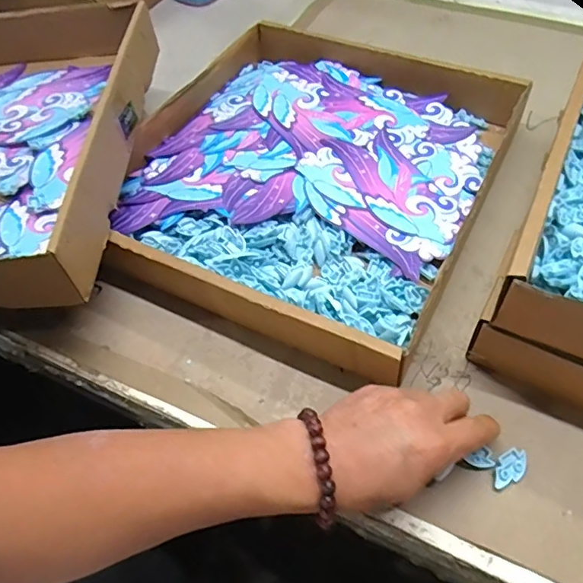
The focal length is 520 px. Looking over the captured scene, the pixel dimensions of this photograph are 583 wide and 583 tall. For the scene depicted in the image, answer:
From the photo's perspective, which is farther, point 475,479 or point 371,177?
point 371,177

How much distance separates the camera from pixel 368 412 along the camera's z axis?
1.085 feet

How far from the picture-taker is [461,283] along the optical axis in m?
0.46

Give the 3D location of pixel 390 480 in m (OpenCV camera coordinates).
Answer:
(0.059, 0.113, 0.310)

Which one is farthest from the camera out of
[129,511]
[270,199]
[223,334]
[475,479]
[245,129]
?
[245,129]

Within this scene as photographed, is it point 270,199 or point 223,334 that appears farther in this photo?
point 270,199

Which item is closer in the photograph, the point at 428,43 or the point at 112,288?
the point at 112,288

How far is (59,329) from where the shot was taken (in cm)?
46.6

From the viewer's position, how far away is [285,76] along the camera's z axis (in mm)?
616

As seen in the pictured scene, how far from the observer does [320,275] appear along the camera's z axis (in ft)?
1.53

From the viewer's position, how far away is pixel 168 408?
41.2cm

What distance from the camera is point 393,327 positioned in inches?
16.24

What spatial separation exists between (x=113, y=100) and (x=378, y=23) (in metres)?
0.46

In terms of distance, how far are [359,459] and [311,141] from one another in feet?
1.13

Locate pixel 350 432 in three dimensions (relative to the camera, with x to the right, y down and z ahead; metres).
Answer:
(0.037, 0.087, 0.322)

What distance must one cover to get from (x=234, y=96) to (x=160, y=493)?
464 mm

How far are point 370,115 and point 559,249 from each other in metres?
0.27

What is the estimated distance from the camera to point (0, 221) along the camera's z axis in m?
0.45

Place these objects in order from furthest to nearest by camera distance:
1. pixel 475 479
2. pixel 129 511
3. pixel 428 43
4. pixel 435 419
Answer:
pixel 428 43 → pixel 475 479 → pixel 435 419 → pixel 129 511

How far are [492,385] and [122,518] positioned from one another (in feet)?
0.92

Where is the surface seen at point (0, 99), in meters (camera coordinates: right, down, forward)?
(-0.315, -0.208, 0.571)

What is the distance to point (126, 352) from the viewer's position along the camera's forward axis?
1.464ft

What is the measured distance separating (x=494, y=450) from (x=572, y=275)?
0.14 metres
